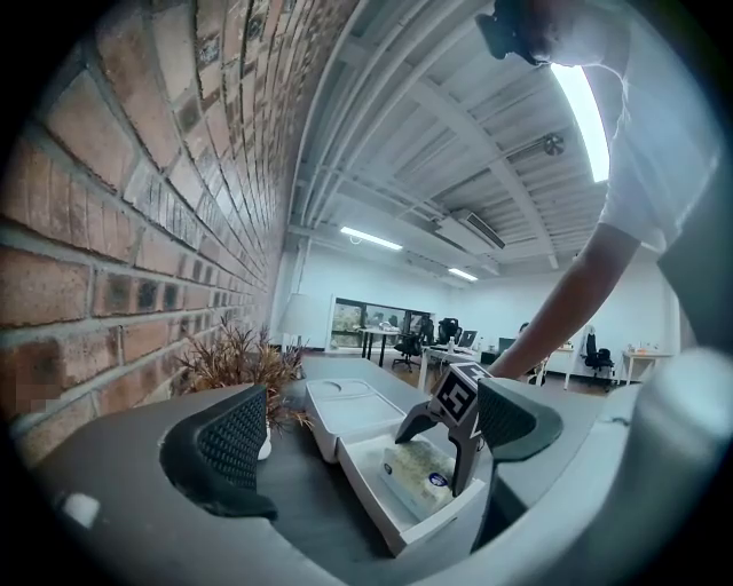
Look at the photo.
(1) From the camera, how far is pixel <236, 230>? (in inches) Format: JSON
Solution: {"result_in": 19.3}
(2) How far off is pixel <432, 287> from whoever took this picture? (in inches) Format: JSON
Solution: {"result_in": 187.6}
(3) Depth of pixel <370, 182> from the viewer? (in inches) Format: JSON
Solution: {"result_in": 80.6}
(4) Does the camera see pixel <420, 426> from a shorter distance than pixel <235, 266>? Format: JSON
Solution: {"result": true}
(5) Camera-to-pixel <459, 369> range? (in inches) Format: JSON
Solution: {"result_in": 8.5}
